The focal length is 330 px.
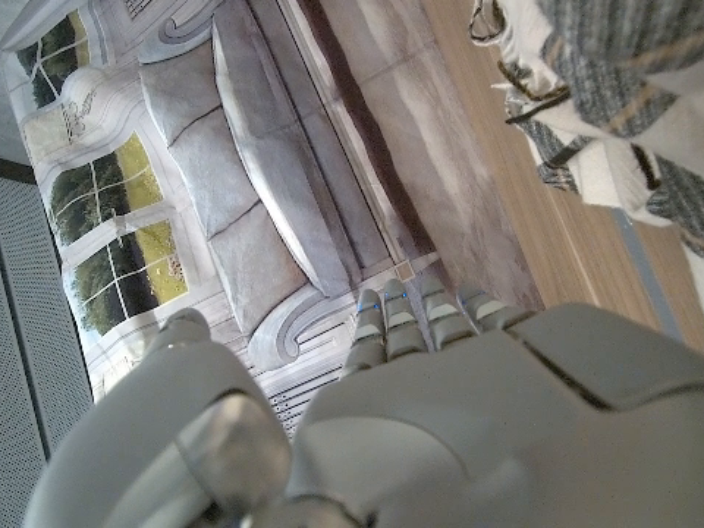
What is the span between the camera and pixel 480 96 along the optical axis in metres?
0.453

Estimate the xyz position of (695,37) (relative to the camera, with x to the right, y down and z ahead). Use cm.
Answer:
(8.1, -4.9, 7.9)

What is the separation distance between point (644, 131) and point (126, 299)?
73.2 centimetres

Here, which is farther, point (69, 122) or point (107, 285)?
point (69, 122)

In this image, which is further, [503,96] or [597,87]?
[503,96]

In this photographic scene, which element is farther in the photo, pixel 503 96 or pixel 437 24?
pixel 437 24

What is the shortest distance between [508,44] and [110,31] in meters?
0.873

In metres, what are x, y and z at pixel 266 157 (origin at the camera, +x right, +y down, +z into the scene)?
(-0.150, -0.170, 0.571)

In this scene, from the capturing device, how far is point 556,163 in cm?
27.1

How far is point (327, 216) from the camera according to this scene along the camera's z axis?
541 millimetres

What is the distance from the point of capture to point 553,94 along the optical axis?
0.208 m

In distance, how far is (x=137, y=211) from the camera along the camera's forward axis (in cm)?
65.0

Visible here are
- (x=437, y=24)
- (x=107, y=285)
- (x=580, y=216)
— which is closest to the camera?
(x=580, y=216)

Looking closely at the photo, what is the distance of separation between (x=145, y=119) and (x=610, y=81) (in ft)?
2.524

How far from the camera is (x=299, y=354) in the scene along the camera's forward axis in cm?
55.5

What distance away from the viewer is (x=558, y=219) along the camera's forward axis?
35.7 cm

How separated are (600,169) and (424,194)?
30.4 centimetres

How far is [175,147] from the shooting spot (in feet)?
2.081

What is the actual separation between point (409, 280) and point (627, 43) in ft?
1.423

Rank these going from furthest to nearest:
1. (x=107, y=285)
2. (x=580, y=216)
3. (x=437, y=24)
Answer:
1. (x=107, y=285)
2. (x=437, y=24)
3. (x=580, y=216)

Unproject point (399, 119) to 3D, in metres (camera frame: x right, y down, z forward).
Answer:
(0.080, -0.224, 0.558)

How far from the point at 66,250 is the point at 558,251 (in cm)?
86.8

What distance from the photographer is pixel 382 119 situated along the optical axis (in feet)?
1.848
